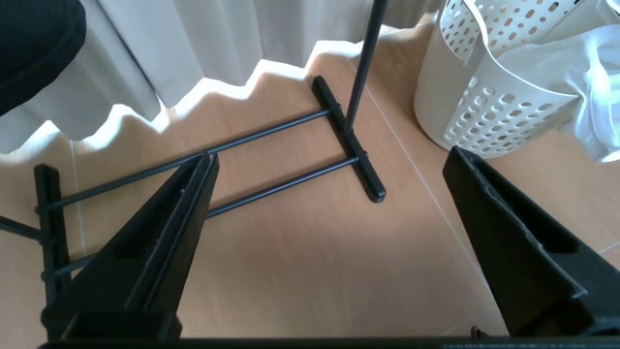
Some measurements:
(1) What is the depth value of the spot at pixel (138, 34)? Round it.
Solution: The depth is 0.65 metres.
(2) How far does the camera sit from the spot at pixel (591, 109)? Round it.
Solution: Somewhere near 0.54 metres.
(3) Tell which is farther away: the spot at pixel (325, 273) or the spot at pixel (160, 145).
Solution: The spot at pixel (160, 145), I'd say.
(4) Could you estimate how far the spot at pixel (161, 157) is from the camera? Round it.
Solution: Estimated at 0.83 metres.
(5) How far is the spot at pixel (364, 279) from where the picture was taken? Round it.
Solution: Close to 0.72 metres.
(6) How far are the spot at pixel (161, 157) and the spot at pixel (160, 145) from each other? Round it.
Solution: My estimate is 0.04 metres.
(7) how far between the spot at pixel (138, 34) and the spot at pixel (364, 279)
Round it.
Solution: Estimated: 0.72 metres.
